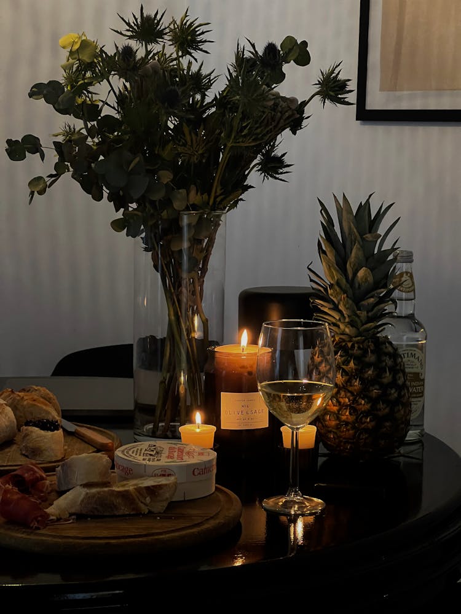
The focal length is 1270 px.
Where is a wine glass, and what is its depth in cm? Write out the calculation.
Position in the image: (295, 393)
Endpoints: (293, 514), (295, 321)
Size in the image = √((295 - 293)² + (514 - 321)²) = 193 px
Physical size ≈ 20.4 cm
Depth = focal length × physical size / size in the image = 1270 × 20.4 / 193 = 134.2 cm
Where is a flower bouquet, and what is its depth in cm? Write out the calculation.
Position in the image: (172, 155)
Endpoints: (166, 428), (172, 20)
Size in the image = √((172 - 166)² + (428 - 20)²) = 408 px
Physical size ≈ 48.9 cm
Depth = focal length × physical size / size in the image = 1270 × 48.9 / 408 = 152.2 cm
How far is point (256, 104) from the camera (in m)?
1.47
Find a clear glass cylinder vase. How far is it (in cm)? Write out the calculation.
Position in the image: (176, 320)
Endpoints: (159, 438), (190, 213)
Size in the image = √((190 - 159)² + (438 - 213)²) = 227 px
Physical size ≈ 27.8 cm
Depth = focal length × physical size / size in the image = 1270 × 27.8 / 227 = 155.5 cm
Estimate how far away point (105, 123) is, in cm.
147.2
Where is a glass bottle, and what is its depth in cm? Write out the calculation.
Position in the image: (409, 339)
Endpoints: (401, 249), (420, 439)
Size in the image = √((420 - 401)² + (439 - 249)²) = 191 px
Physical size ≈ 24.5 cm
Depth = focal length × physical size / size in the image = 1270 × 24.5 / 191 = 162.9 cm
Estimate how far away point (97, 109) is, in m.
1.48
